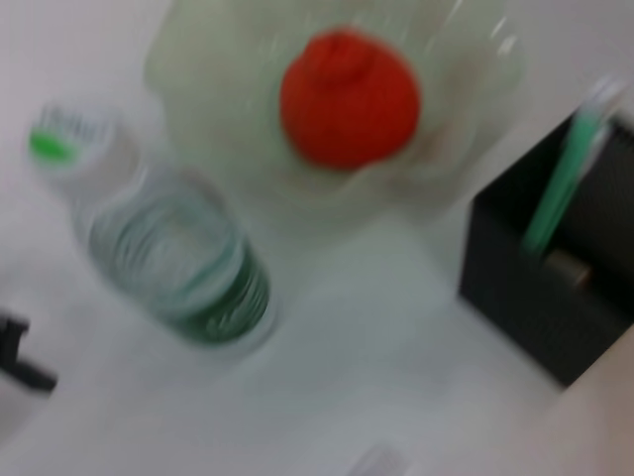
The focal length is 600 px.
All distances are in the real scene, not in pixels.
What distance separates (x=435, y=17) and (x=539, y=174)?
17.3cm

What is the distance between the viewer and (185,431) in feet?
1.03

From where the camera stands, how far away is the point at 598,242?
31.1 centimetres

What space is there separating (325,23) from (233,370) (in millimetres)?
246

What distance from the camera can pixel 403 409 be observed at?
0.995ft

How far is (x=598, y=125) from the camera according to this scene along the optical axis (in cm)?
23.4

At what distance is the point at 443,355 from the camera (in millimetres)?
313

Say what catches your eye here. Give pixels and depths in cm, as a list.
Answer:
- orange [349,96]: 33.1 cm

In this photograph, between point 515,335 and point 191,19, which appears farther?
point 191,19

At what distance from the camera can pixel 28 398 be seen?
1.096ft

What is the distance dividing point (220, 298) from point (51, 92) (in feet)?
0.91

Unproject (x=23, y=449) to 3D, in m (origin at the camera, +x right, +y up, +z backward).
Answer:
(-0.159, -0.111, -0.321)

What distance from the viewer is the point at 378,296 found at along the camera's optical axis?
0.33m

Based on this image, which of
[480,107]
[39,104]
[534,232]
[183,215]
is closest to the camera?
[183,215]

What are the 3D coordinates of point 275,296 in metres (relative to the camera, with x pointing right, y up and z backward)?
(-0.027, -0.032, -0.343)

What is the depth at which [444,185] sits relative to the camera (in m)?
0.36

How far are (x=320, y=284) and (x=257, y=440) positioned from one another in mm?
91

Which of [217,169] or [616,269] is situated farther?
[217,169]
